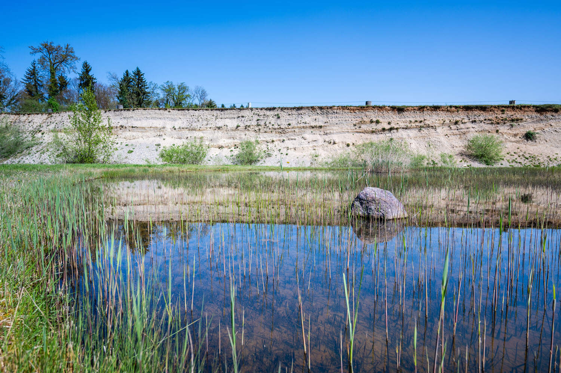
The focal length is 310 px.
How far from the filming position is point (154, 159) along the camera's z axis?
108 feet

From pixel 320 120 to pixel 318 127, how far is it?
3.34 feet

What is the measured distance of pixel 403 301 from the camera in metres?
2.79

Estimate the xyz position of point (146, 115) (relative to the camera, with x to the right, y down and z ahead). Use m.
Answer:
(-16.39, -8.68, 37.97)

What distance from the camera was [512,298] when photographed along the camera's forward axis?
3258 mm

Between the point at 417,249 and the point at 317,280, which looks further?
the point at 417,249

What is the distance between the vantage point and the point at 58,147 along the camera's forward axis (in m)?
32.5

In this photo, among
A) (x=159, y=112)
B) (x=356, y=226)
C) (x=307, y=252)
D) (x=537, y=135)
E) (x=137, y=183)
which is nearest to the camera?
(x=307, y=252)

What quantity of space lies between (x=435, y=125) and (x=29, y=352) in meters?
37.3

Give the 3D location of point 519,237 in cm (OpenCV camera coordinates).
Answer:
(287, 61, 374)

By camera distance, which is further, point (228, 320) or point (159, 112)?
point (159, 112)

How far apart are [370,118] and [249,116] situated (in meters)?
14.1

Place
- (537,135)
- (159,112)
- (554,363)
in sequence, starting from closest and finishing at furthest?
(554,363) < (537,135) < (159,112)

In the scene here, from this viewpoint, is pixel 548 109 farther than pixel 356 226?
Yes

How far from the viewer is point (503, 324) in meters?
2.81

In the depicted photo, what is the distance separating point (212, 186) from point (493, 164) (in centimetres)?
2792

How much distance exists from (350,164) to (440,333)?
80.7 ft

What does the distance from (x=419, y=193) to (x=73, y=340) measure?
964 centimetres

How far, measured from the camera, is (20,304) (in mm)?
2309

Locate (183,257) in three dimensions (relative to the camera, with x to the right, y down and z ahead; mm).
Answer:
(-1346, 992, 4336)

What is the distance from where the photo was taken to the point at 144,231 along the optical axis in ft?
18.7

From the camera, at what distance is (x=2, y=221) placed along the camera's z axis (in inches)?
155

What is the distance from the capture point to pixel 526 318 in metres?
2.91
